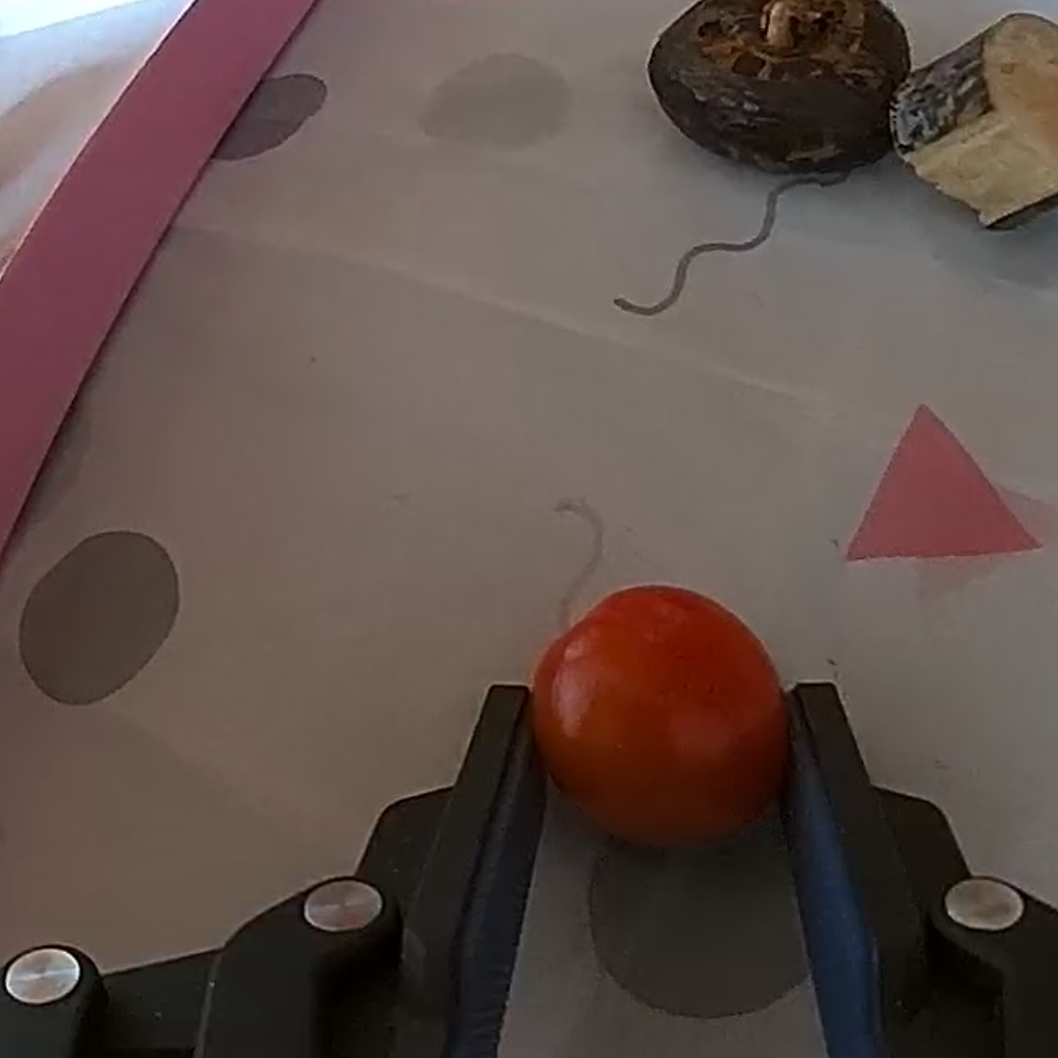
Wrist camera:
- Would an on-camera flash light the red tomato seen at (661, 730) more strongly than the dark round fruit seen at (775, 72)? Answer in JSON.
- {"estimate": "yes"}
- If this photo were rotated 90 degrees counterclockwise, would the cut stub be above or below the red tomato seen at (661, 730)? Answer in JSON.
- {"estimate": "above"}
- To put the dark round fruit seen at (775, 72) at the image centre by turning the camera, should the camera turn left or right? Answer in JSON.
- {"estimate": "right"}
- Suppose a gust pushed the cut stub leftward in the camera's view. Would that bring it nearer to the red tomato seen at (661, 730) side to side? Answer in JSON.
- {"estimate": "yes"}
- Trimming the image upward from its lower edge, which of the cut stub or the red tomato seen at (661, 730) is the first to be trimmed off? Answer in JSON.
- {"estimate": "the red tomato"}
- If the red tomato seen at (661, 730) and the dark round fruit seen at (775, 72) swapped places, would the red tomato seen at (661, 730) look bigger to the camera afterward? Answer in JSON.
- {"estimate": "no"}
